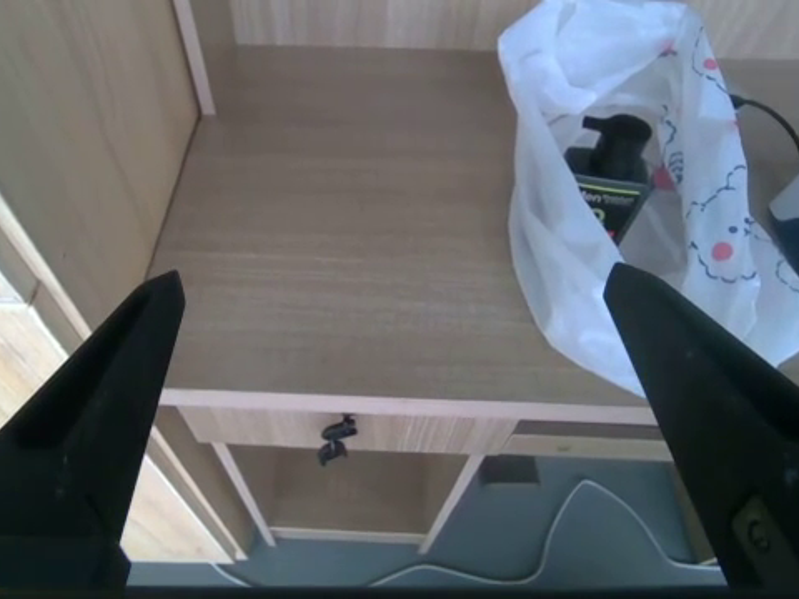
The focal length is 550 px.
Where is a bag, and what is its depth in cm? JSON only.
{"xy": [601, 57], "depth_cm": 50.4}
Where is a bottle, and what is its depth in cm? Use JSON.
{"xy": [610, 167], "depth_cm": 38.6}
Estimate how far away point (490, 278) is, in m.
0.460
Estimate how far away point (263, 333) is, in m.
0.426
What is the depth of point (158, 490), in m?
0.579
